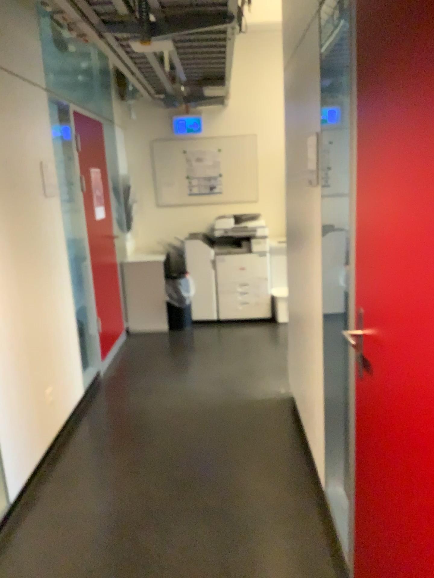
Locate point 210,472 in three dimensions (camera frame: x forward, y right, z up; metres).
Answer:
(2.61, -0.03, -1.02)

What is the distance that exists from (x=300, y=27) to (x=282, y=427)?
222cm

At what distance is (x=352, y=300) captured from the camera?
154 cm

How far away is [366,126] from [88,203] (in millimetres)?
2974

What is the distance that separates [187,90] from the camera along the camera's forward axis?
13.8 ft

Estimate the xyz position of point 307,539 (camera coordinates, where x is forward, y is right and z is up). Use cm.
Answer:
(209, 39, -110)

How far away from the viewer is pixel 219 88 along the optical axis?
410 cm

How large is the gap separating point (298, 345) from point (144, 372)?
1.65 meters

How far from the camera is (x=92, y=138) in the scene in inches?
159

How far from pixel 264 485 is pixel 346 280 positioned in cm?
125

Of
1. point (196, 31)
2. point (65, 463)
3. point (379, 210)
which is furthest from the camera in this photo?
point (65, 463)

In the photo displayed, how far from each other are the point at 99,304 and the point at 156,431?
139 cm

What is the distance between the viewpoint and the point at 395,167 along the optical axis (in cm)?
109

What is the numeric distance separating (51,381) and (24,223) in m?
0.96

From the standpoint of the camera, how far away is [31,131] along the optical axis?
272 cm

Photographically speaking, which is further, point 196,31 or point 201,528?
point 196,31

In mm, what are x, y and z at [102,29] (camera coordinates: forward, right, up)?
(2529, -594, 1318)

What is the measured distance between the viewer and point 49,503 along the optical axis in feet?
7.91

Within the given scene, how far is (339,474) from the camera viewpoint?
2180 mm

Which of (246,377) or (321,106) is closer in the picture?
(321,106)

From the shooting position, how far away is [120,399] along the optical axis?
3543mm

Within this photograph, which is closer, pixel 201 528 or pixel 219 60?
pixel 201 528

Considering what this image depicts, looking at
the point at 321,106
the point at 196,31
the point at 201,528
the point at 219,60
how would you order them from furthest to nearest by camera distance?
the point at 219,60 → the point at 196,31 → the point at 201,528 → the point at 321,106
